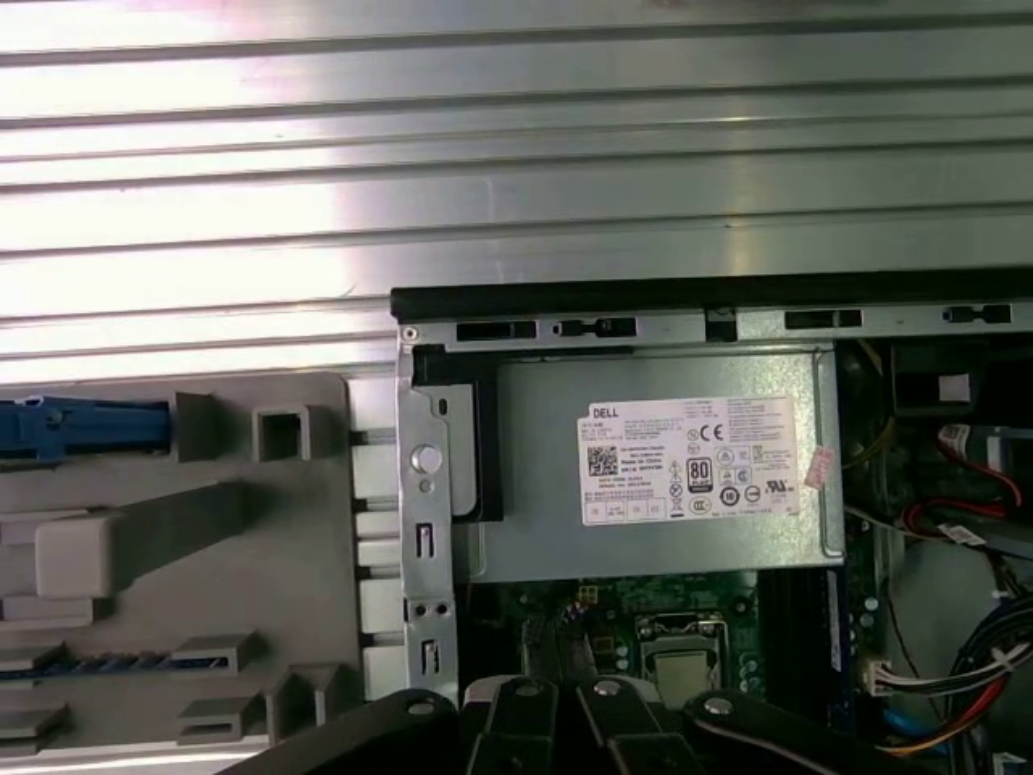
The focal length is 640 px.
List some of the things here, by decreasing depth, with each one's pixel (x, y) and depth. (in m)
1. green motherboard: [686, 635], 0.356 m
2. gray plastic block: [15, 528], 0.355 m
3. gray plastic block: [289, 431], 0.354 m
4. gray plastic block: [36, 614], 0.353 m
5. gray plastic block: [197, 425], 0.351 m
6. gray plastic block: [338, 690], 0.350 m
7. gray plastic block: [238, 651], 0.344 m
8. gray plastic block: [210, 720], 0.341 m
9. gray plastic block: [289, 709], 0.337 m
10. blue plastic part: [31, 428], 0.234 m
11. gray plastic block: [102, 552], 0.230 m

